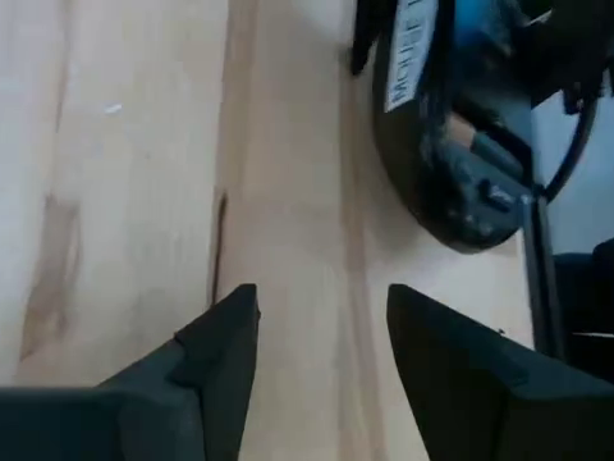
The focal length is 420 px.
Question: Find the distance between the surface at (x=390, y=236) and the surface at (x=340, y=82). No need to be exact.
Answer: 6 centimeters

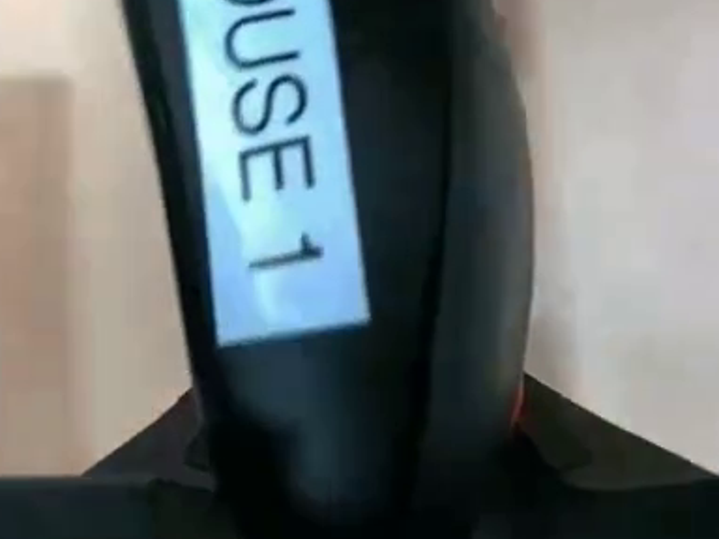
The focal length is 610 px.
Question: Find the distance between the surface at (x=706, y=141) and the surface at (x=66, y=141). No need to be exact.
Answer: 13 centimeters

